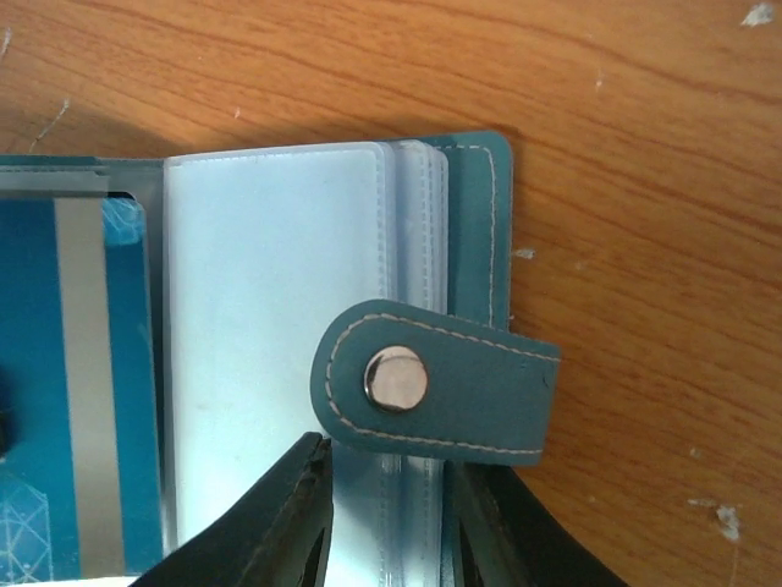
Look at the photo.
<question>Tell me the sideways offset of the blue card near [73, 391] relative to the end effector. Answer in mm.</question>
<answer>67 left</answer>
